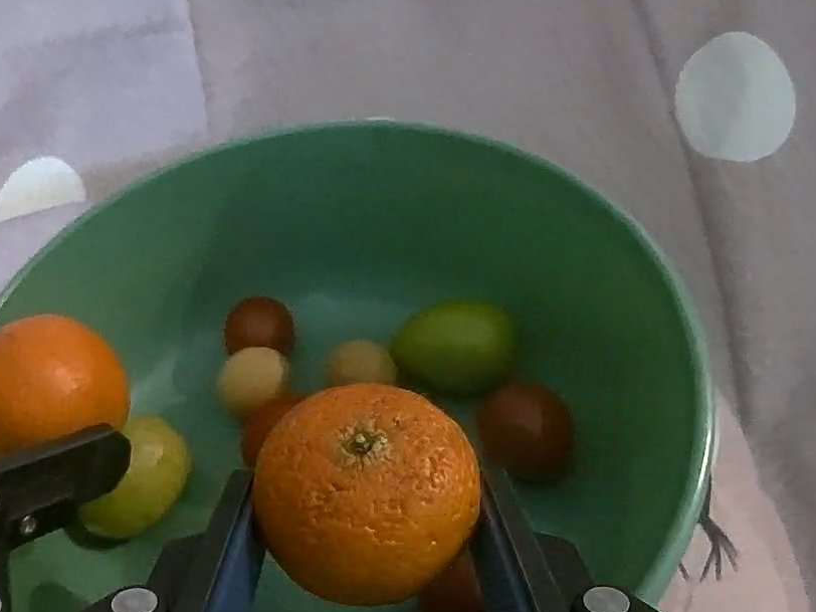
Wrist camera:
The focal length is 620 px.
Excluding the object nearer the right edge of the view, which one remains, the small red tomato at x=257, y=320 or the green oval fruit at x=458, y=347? the small red tomato
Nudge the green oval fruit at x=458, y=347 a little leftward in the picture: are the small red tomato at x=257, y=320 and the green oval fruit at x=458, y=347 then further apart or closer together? closer together
